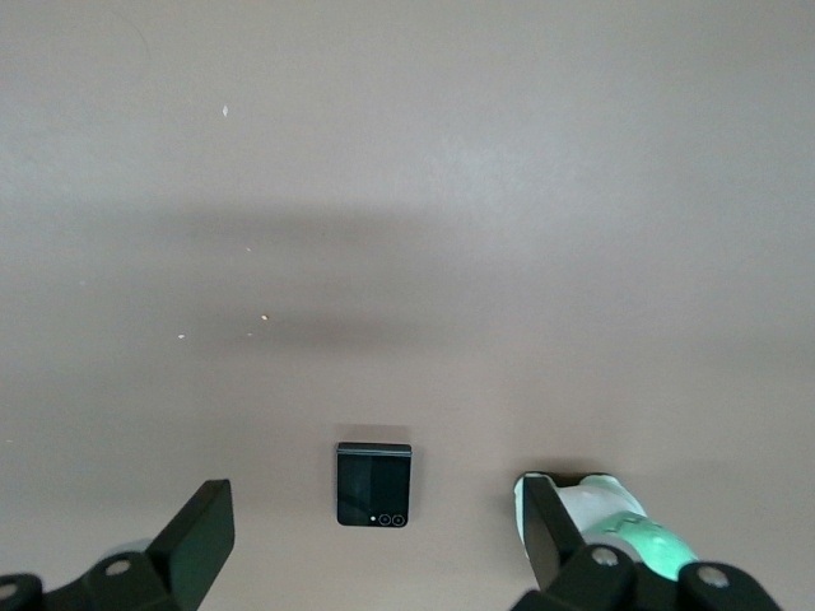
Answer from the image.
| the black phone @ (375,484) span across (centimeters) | 7.0 |
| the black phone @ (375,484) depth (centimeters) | 47.6 |
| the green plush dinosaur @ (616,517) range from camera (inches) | 14.4 |
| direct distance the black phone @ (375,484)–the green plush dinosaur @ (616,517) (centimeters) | 21.9 |
